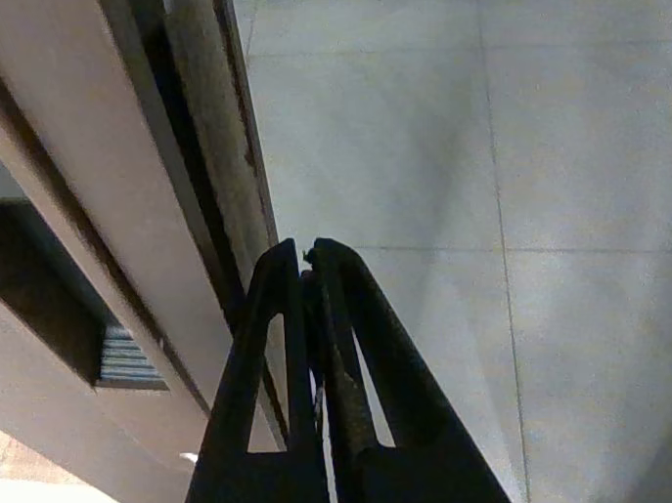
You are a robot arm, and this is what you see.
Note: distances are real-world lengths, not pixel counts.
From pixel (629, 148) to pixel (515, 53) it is 0.4 m.
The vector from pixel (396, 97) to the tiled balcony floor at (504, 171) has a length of 0.3 m.
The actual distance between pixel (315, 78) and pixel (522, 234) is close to 0.6 m.
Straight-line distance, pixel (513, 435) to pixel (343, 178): 0.6 m.
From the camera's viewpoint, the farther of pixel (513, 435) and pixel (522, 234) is pixel (522, 234).
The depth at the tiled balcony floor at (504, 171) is 1.4 m.
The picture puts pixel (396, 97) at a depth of 1.6 m.
